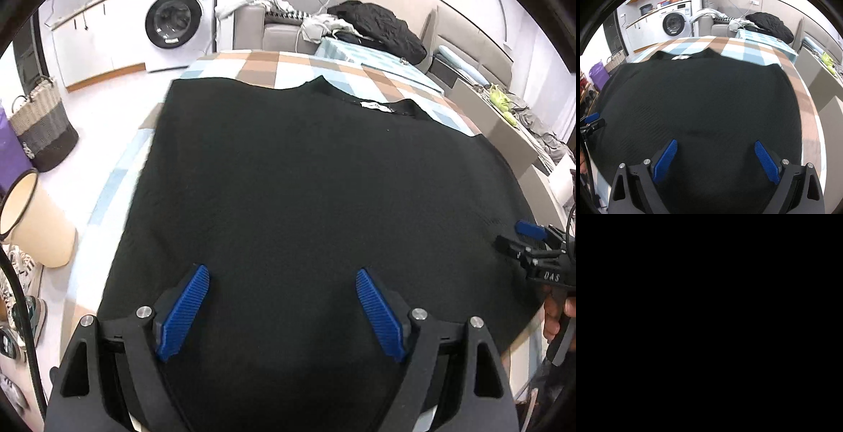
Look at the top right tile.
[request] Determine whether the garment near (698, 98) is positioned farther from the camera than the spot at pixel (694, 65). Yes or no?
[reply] no
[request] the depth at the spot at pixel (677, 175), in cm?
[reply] Looks like 9.6 centimetres.
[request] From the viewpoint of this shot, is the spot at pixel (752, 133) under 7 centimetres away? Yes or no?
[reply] no
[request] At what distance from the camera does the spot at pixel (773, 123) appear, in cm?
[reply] It's 13.0 centimetres away.
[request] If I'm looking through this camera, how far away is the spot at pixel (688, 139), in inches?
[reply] The depth is 4.7 inches.
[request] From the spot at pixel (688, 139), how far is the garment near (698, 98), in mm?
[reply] roughly 66 millimetres
